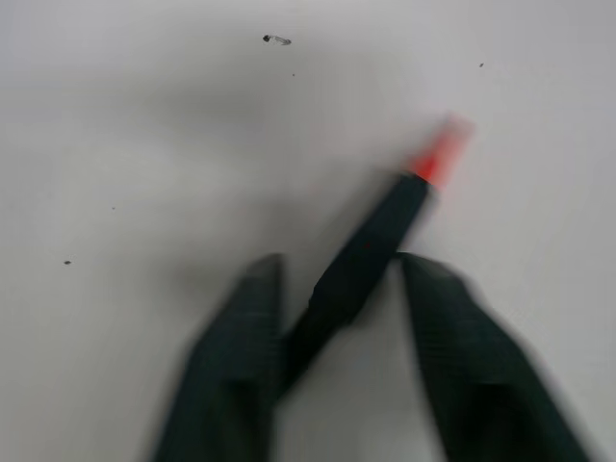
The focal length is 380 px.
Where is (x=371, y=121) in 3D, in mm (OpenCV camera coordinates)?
(20, -36, 121)

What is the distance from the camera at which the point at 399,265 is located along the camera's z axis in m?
0.10

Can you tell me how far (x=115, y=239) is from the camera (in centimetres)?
10.6

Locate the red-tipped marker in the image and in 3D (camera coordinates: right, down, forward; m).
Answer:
[370,245], at (0.016, 0.003, 0.103)

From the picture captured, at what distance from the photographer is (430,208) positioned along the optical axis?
0.11 meters

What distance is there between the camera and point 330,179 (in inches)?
4.49

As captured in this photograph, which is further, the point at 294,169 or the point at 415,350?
the point at 294,169

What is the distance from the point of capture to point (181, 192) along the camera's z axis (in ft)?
0.37

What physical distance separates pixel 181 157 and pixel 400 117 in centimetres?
6.9

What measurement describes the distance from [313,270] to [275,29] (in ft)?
0.29

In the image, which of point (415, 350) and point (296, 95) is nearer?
point (415, 350)

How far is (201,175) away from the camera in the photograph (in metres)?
0.11

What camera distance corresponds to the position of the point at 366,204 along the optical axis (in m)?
0.11

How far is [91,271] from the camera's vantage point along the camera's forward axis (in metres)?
0.10

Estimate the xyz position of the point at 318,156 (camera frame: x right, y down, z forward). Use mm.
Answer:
(3, -24, 117)

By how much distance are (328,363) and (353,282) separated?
21mm

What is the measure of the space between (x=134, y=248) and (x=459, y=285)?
0.08 m
